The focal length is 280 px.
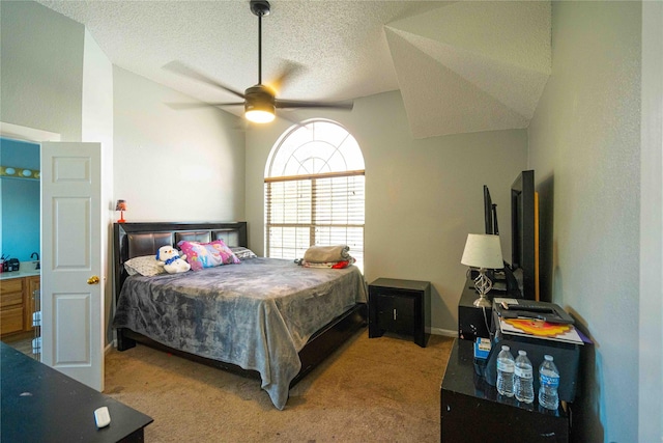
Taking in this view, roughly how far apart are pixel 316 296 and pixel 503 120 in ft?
8.85

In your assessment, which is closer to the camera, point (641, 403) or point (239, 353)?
point (641, 403)

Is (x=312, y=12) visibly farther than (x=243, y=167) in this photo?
No

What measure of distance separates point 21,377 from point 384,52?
11.2 ft

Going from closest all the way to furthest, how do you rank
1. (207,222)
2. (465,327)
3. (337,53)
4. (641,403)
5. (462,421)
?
(641,403) → (462,421) → (465,327) → (337,53) → (207,222)

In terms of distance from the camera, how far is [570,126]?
4.87 ft

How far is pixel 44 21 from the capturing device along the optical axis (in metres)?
2.34

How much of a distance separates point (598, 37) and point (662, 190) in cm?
84

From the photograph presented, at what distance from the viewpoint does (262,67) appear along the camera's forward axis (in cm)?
316

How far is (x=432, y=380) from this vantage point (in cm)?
244

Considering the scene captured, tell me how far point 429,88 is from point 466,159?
1.01 meters

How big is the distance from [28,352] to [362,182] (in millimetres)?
4258

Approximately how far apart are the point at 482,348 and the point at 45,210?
3352mm

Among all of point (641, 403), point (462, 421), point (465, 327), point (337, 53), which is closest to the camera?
point (641, 403)

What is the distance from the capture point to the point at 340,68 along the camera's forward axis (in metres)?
3.19

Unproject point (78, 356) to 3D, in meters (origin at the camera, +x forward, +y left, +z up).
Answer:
(2.29, 2.09, -1.11)

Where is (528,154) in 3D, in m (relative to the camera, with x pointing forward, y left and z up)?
(2.96, -2.10, 0.72)

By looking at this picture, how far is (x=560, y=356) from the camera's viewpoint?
3.74 feet

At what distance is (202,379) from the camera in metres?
2.45

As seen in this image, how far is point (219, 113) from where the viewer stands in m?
4.48

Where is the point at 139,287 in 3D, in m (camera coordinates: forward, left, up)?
(2.85, 1.97, -0.68)

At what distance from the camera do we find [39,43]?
91.7 inches

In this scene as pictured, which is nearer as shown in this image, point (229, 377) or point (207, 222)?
point (229, 377)
